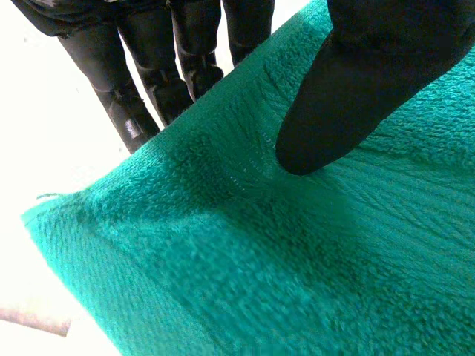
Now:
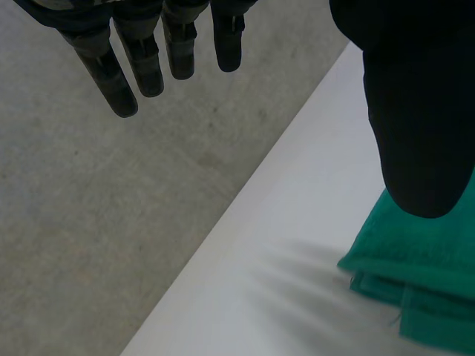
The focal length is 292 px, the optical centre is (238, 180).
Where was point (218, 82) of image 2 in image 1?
out of view
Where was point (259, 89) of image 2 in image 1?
out of view
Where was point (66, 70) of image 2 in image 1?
out of view
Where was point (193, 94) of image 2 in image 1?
out of view
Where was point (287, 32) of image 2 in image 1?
out of view
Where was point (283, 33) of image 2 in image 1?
out of view
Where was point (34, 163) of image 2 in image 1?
out of view
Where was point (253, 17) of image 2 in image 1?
out of view
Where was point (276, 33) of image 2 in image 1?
out of view
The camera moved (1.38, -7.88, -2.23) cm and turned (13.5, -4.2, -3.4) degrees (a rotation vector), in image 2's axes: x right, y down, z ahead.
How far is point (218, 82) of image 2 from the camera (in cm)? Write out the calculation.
In image 1: out of view, so can't triangulate
Estimated depth: about 69.1 cm
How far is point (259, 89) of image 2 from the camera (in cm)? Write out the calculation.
In image 1: out of view, so can't triangulate
Estimated depth: about 73.2 cm
